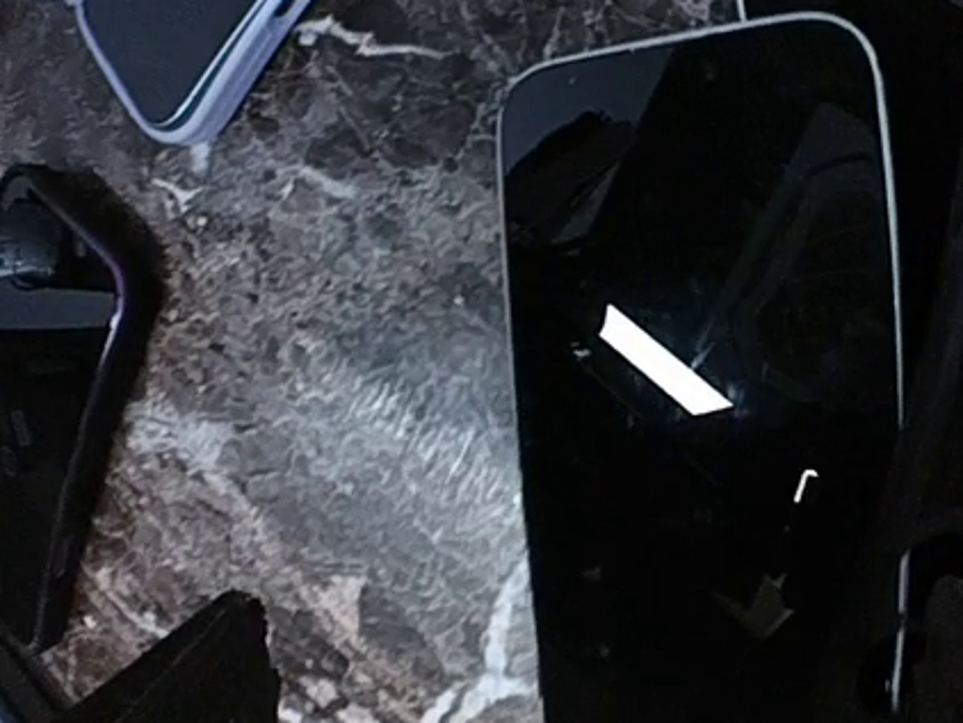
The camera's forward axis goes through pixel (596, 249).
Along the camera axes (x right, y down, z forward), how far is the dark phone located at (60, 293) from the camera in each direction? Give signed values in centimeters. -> (-14.4, 1.2, 17.7)
